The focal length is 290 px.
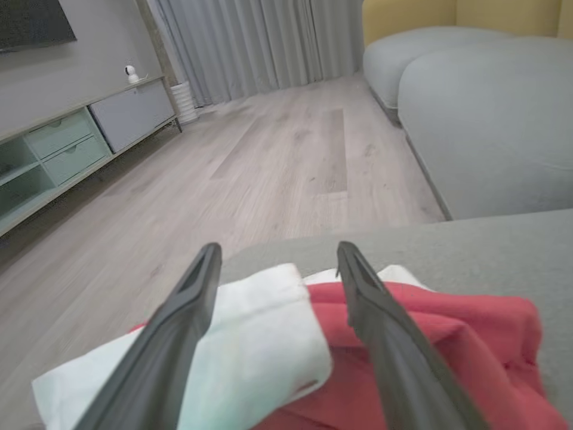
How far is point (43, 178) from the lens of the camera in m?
1.460

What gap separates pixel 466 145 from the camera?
2.053 feet

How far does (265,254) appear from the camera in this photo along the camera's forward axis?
350 millimetres

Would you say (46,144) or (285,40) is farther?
(285,40)

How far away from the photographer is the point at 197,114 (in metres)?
3.035

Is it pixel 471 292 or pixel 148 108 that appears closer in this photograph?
pixel 471 292

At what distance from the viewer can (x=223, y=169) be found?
1651 mm

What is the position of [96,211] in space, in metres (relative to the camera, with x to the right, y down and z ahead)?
(-1.030, -0.021, 1.550)

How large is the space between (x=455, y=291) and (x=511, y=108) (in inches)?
20.75

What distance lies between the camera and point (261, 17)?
3.067 metres

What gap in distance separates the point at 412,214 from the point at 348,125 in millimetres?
1031

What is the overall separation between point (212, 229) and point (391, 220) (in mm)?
649

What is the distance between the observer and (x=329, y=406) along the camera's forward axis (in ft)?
0.362

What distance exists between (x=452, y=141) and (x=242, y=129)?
180.3cm

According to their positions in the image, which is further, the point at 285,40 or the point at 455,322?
the point at 285,40

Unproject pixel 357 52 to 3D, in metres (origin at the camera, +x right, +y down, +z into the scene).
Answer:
(0.739, -1.697, 3.116)

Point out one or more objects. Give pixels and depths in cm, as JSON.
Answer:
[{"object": "low cabinet", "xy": [15, 173], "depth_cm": 130.0}, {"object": "wooden floor", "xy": [265, 161], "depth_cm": 160.2}]

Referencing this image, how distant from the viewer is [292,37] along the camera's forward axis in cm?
310.2
